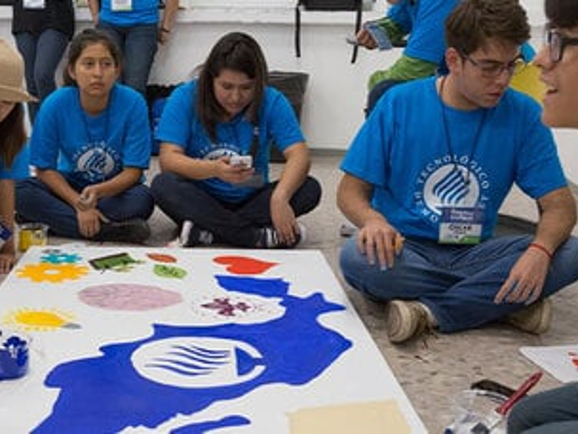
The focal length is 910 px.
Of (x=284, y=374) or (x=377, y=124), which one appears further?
(x=377, y=124)

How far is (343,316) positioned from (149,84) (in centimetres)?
286

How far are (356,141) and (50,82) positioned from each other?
2.48 meters

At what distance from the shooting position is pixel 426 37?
10.2 ft

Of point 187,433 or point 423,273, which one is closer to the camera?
point 187,433

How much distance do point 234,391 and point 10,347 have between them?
42 centimetres

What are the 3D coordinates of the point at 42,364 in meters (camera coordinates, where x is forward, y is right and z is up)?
(1.74, -0.48, -0.29)

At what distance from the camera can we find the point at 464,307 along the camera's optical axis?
7.18 feet

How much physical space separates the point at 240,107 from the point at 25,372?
1.35m

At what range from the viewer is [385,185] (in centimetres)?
229

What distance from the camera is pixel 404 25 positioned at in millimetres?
3323

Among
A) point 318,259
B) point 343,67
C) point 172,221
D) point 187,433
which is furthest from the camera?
point 343,67

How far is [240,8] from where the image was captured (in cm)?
467

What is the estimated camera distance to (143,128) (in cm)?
293

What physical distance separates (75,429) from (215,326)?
0.57 metres

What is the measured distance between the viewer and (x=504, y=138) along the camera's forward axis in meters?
2.23

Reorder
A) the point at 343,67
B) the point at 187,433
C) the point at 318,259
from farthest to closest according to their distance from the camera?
1. the point at 343,67
2. the point at 318,259
3. the point at 187,433

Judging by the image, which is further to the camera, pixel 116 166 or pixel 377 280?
pixel 116 166

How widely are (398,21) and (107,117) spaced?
1.12 meters

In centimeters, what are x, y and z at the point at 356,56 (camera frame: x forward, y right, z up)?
(468, 34, 81)

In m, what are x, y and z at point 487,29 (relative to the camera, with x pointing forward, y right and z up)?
(2.00, 0.42, 0.40)

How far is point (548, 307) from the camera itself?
2.22 m

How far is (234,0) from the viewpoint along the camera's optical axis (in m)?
4.74
